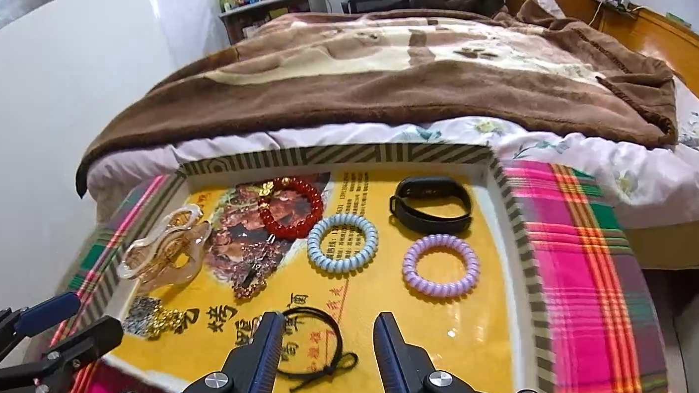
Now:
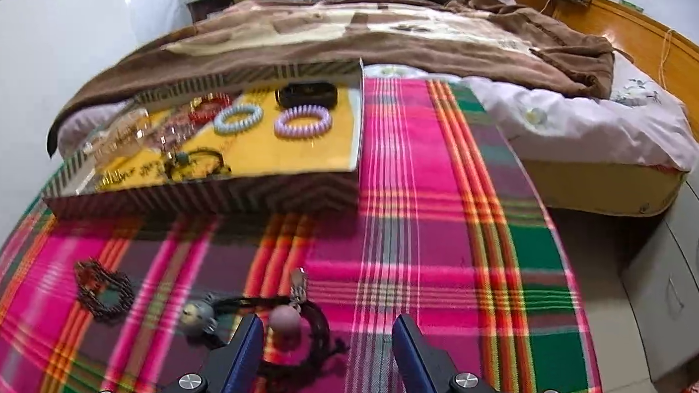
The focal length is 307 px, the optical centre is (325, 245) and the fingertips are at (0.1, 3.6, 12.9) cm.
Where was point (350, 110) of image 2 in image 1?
[489, 236]
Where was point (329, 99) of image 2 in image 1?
[465, 217]
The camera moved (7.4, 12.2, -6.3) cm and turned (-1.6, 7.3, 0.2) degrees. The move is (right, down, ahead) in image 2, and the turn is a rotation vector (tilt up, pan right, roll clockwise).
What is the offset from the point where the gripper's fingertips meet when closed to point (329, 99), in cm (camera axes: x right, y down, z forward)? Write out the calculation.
Match in image 1: (465, 217)
Lens distortion: too large to triangulate
Depth ≈ 28.6 cm
Right of the camera ≈ 0.4 cm
Down from the camera ≈ -14.8 cm
From the fingertips = (right, down, depth) − fingertips = (0.4, -14.8, 28.6) − (0.1, 3.6, 12.9) = (0.3, -18.4, 15.7) cm
Would the fingertips close on that exact spot? no
